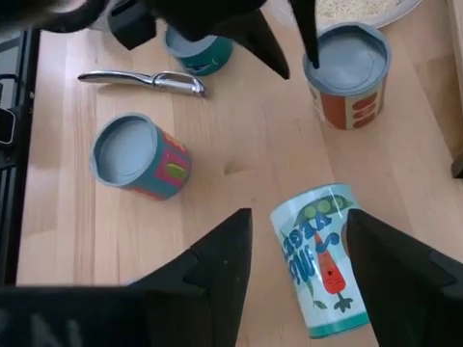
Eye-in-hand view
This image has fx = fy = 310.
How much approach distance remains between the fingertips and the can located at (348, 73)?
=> approximately 5.5 in
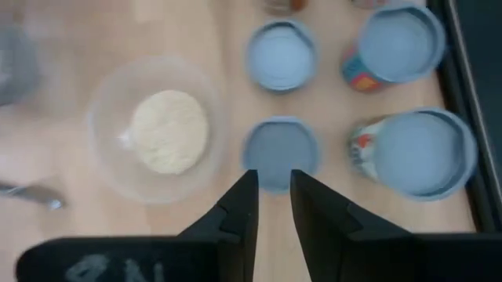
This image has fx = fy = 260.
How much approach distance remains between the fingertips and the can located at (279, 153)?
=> approximately 3.7 in
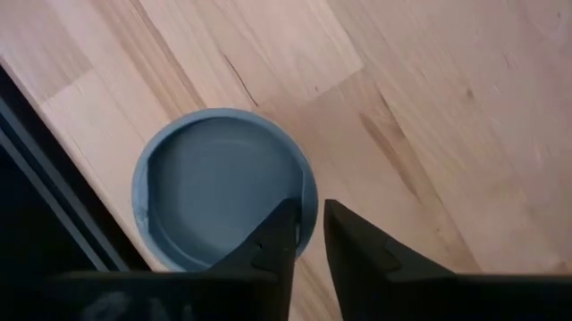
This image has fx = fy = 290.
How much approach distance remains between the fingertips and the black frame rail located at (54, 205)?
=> approximately 2.8 in
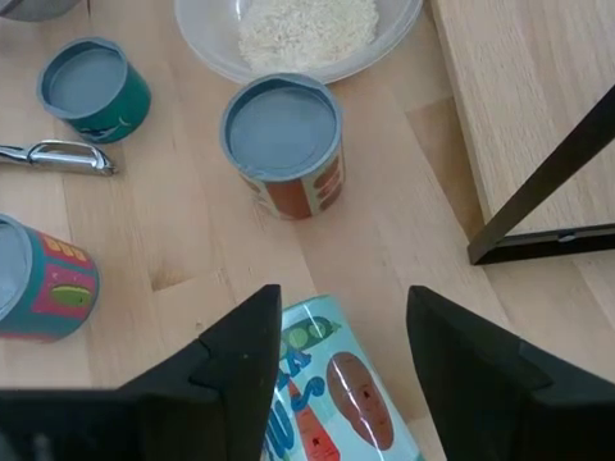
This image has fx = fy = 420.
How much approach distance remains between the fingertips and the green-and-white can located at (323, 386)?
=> approximately 1.6 in
